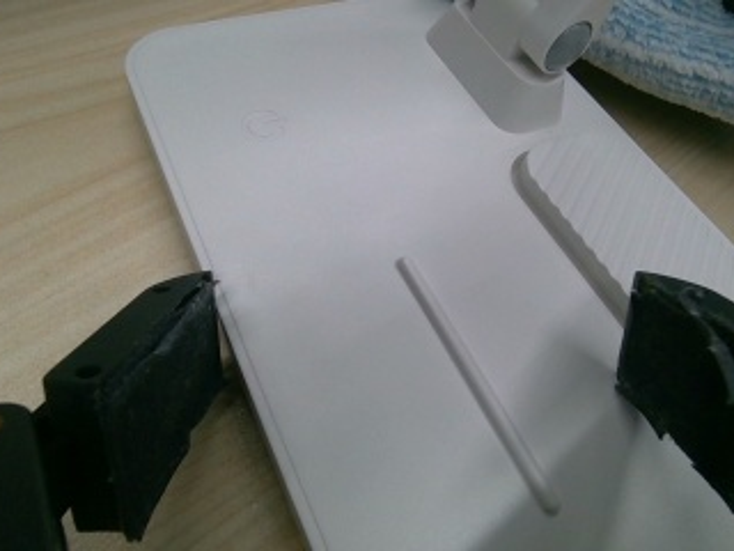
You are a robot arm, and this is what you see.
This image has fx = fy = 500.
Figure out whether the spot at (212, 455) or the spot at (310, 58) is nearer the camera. The spot at (212, 455) is closer to the camera.
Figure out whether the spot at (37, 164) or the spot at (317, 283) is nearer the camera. The spot at (317, 283) is closer to the camera.
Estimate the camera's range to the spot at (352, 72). Looks like 13.1 cm.
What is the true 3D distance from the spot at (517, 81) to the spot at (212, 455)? Around 11.2 cm, point to point.
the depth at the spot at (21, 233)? 11.2 cm or so.
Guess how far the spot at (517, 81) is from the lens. Maybe 12.6 cm.
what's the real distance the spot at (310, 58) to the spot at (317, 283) Roughly 7.0 cm.
